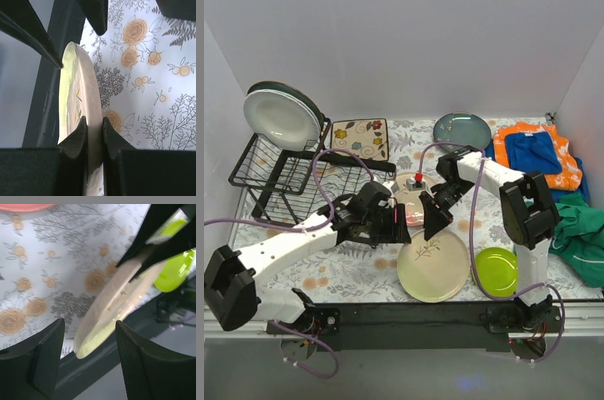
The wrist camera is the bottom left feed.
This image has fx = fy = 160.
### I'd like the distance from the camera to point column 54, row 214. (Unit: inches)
around 8.2 in

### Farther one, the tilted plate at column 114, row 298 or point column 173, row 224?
point column 173, row 224

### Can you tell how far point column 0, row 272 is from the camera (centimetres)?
around 19.4 cm

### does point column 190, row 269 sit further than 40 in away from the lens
no

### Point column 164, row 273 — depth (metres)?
around 0.367 m

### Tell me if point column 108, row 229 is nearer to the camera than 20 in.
yes

